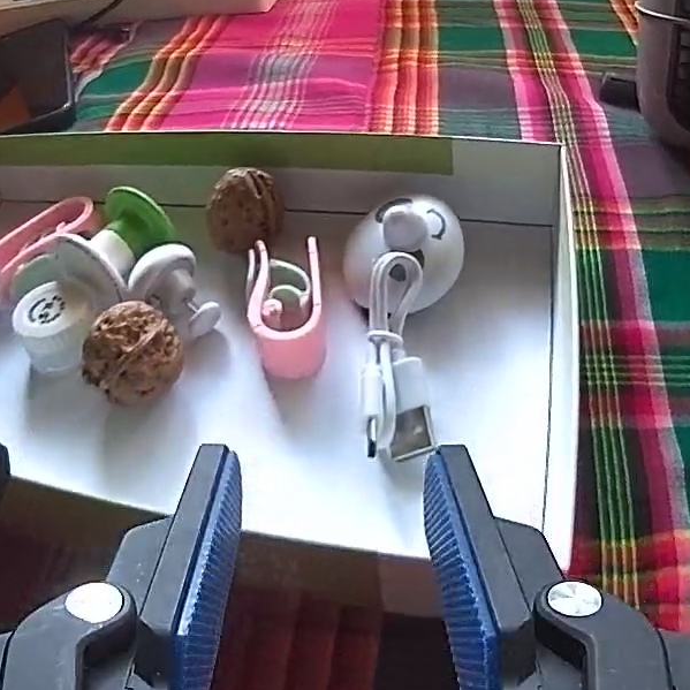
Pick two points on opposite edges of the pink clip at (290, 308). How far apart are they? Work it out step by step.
Real span ≈ 2.2 cm
Opposite edges: (247, 314), (323, 305)
Apparent span = √((323 − 247)² + (314 − 305)²) = 77 px
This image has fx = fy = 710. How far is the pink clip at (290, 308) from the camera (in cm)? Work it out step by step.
Distance from the camera = focal length × real span ÷ apparent span = 710 × 2.2 ÷ 77 = 20.3 cm
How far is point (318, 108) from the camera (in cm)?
32.3
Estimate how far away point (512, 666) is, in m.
0.071
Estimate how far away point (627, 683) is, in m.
0.062
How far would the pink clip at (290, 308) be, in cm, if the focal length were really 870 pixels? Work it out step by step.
Distance from the camera = focal length × real span ÷ apparent span = 870 × 2.2 ÷ 77 = 24.9 cm
